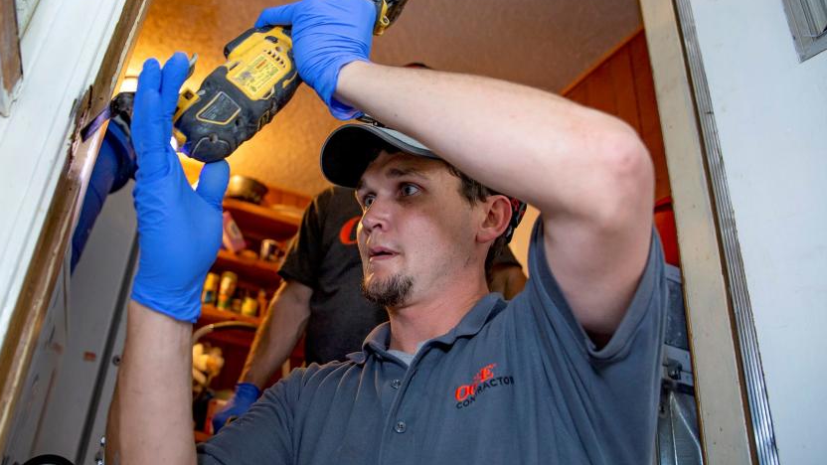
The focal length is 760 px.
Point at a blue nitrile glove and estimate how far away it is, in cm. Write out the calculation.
Position in the image: (171, 202)
Edges: (155, 61), (181, 319)
Apparent size = √((181 − 155)² + (319 − 61)²) = 259 px
Physical size ≈ 20.1 cm
Distance = focal length × physical size ÷ apparent size = 760 × 20.1 ÷ 259 = 59.0 cm
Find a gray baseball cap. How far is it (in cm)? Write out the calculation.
Position in the image: (368, 144)
Edges: (326, 140), (525, 206)
Apparent size = √((525 − 326)² + (206 − 140)²) = 210 px
Physical size ≈ 24.1 cm
Distance = focal length × physical size ÷ apparent size = 760 × 24.1 ÷ 210 = 87.2 cm
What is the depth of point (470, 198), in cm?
82.7
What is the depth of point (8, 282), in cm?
47.6
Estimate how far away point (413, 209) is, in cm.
80.4
